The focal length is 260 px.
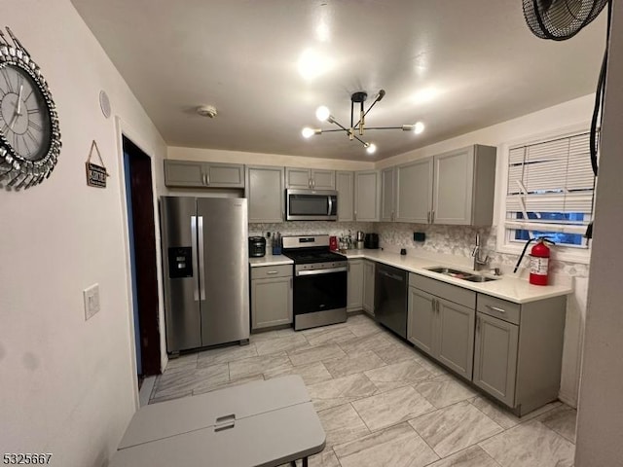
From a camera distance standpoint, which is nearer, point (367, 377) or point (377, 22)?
point (377, 22)

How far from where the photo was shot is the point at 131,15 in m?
1.18

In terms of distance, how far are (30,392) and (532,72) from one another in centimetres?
281

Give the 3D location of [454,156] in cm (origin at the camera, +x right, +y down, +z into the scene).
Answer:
(146, -79, 269)

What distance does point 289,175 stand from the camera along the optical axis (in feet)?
11.9

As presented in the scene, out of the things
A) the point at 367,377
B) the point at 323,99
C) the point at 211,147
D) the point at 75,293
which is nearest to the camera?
the point at 75,293

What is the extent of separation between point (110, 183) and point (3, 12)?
83cm

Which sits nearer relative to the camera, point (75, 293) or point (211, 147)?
point (75, 293)

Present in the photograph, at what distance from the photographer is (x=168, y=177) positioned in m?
3.18

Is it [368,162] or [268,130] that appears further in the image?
[368,162]

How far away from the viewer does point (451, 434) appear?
1.82 metres

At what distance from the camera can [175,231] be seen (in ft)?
8.84

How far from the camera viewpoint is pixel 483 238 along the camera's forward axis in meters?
2.76

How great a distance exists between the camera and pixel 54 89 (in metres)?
0.96

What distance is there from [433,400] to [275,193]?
282 centimetres

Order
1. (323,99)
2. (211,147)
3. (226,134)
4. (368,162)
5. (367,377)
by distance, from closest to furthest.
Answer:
(323,99)
(367,377)
(226,134)
(211,147)
(368,162)

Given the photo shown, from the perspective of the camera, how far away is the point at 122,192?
1.60 m

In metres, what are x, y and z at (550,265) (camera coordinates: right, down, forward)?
(2.02, 0.27, 2.22)

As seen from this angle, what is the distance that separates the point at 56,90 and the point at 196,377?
2420 mm

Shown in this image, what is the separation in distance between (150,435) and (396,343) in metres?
2.60

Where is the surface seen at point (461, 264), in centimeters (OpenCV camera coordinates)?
(170, 35, 297)

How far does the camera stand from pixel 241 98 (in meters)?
2.03

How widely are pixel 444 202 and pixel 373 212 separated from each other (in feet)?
4.08
